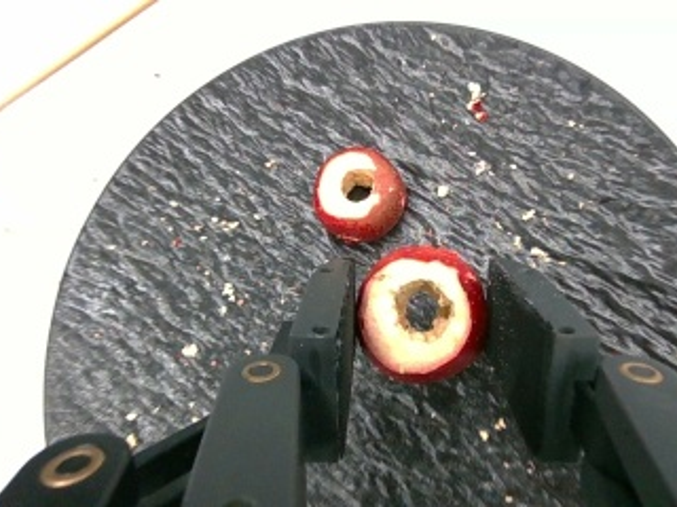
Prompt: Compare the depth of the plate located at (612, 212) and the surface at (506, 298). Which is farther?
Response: plate located at (612, 212)

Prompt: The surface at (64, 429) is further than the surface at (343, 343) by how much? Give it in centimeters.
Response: 7.2

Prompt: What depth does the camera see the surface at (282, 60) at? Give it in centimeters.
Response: 16.5

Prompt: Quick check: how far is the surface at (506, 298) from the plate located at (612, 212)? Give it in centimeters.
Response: 6.7

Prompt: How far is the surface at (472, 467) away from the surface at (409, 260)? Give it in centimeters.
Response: 6.9

